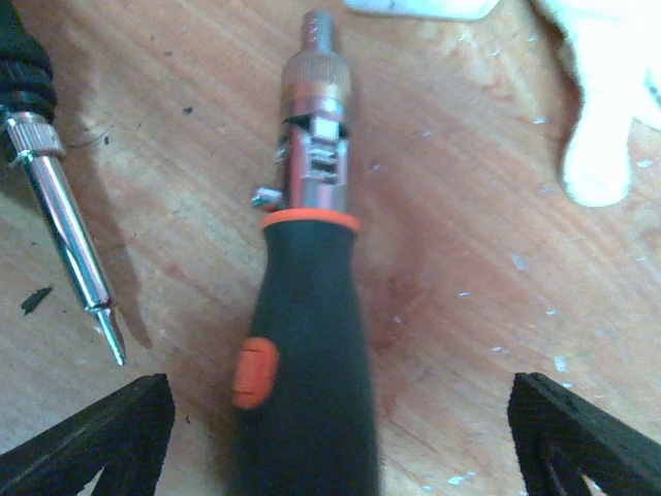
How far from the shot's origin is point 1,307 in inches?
4.12

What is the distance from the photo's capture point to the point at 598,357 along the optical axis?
0.145 metres

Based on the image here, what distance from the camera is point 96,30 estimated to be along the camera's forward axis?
0.123 metres

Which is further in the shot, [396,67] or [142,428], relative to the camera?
[396,67]

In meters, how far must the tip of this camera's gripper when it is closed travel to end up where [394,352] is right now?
0.036

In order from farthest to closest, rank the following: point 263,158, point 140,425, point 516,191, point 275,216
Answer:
1. point 516,191
2. point 263,158
3. point 275,216
4. point 140,425

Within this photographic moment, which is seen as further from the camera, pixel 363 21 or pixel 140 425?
pixel 363 21

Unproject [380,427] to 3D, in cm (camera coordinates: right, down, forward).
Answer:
(1.3, 5.3, 12.2)

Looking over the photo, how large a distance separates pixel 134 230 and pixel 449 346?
0.104 m

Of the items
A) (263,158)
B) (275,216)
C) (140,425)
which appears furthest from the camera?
(263,158)

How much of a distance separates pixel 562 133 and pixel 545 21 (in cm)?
5.0

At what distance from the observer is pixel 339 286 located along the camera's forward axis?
106 millimetres

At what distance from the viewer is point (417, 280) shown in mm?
134

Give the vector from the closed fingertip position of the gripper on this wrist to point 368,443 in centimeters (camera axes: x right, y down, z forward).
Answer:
(0.7, 1.4, 0.4)

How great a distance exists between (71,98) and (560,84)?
6.99 inches

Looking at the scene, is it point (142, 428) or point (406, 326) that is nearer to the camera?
point (142, 428)

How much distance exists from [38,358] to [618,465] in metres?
0.129

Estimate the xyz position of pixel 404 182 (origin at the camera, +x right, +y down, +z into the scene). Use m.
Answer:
(0.023, -0.024, 0.139)

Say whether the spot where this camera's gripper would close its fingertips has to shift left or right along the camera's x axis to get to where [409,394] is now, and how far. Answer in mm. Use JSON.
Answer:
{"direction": "right", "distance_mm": 22}

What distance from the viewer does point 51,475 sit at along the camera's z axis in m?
0.059

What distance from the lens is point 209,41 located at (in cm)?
13.1

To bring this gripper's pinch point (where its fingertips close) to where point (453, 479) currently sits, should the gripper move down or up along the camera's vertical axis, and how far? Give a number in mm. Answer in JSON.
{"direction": "down", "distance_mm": 37}

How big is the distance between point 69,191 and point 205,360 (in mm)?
58

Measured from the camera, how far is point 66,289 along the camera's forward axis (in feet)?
0.357

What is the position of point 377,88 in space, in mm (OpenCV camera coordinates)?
(14, -58, 143)

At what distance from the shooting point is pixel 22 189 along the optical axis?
110mm

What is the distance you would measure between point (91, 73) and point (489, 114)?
136 mm
